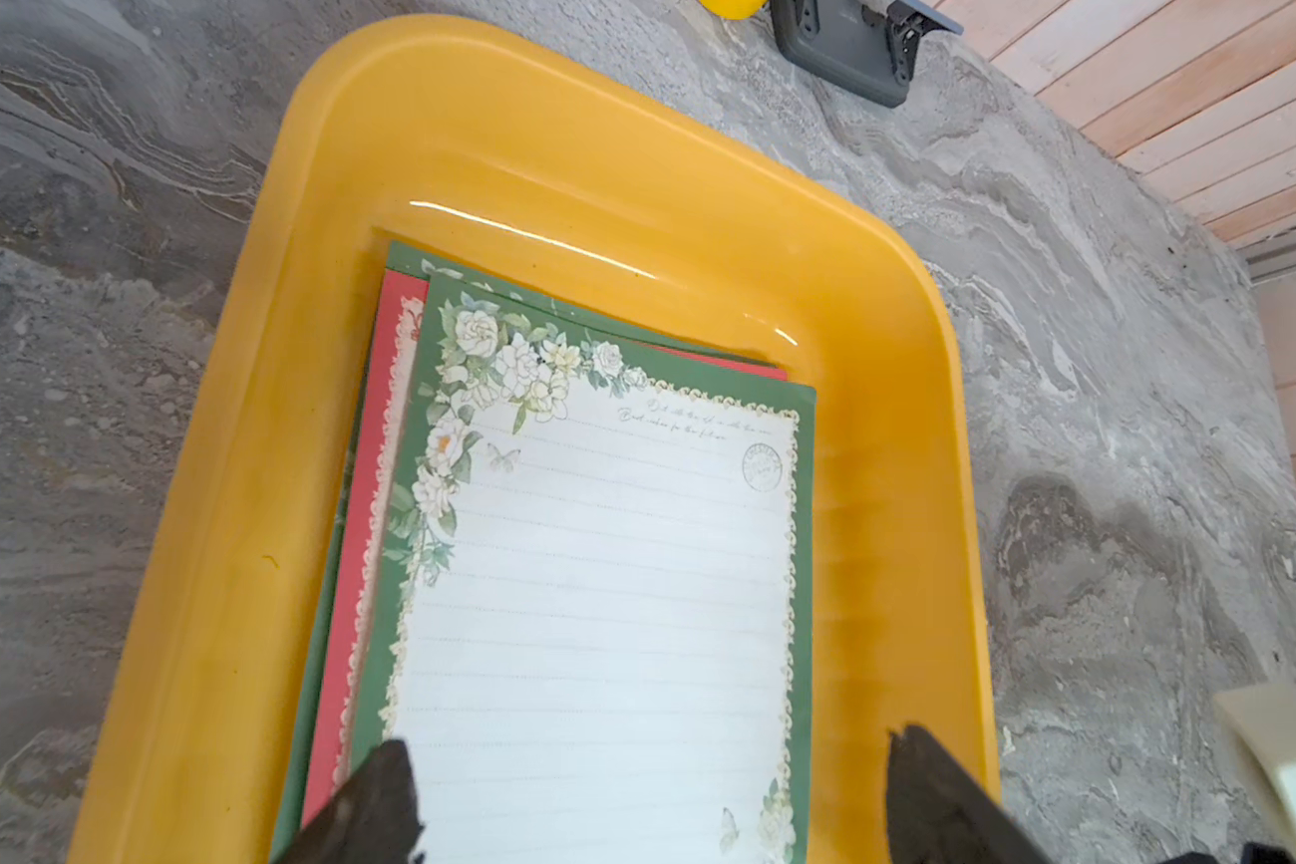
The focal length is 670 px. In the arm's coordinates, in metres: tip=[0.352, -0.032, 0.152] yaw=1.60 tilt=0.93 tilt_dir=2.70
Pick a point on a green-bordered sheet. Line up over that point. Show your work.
Green-bordered sheet: at (587, 666)
Going straight down, the gripper lands at: (433, 690)
Gap right in the picture ~ 0.051 m
Gap up in the picture ~ 0.005 m
Picture right, in the arm's axes = (cos(yaw), sin(yaw)) = (cos(1.60), sin(1.60)) = (-0.029, 1.000)
Picture up, in the arm's axes = (-sin(yaw), cos(yaw)) = (-1.000, -0.029)
Move = gap right * picture right + gap up * picture up = 0.051 * (-0.029, 1.000) + 0.005 * (-1.000, -0.029) = (-0.006, 0.051) m
New position = tip + move = (0.352, -0.032) + (-0.006, 0.051) = (0.346, 0.019) m
Distance to move = sqrt((-0.006)**2 + 0.051**2) = 0.051 m
Already lined up (within 0.02 m)? 0.051 >= 0.02, so no
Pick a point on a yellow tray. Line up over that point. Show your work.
Yellow tray: at (462, 143)
Going straight down, the gripper lands at: (433, 690)
Gap right in the picture ~ -0.012 m (as if seen from straight overhead; perspective puts the point's pixel right of the landing spot)
Gap up in the picture ~ 0.156 m
Picture right, in the arm's axes = (cos(yaw), sin(yaw)) = (cos(1.60), sin(1.60)) = (-0.029, 1.000)
Picture up, in the arm's axes = (-sin(yaw), cos(yaw)) = (-1.000, -0.029)
Move = gap right * picture right + gap up * picture up = -0.012 * (-0.029, 1.000) + 0.156 * (-1.000, -0.029) = (-0.156, -0.017) m
New position = tip + move = (0.352, -0.032) + (-0.156, -0.017) = (0.196, -0.049) m
Distance to move = sqrt((-0.156)**2 + (-0.017)**2) = 0.157 m
Already lined up (within 0.02 m)? 0.157 >= 0.02, so no
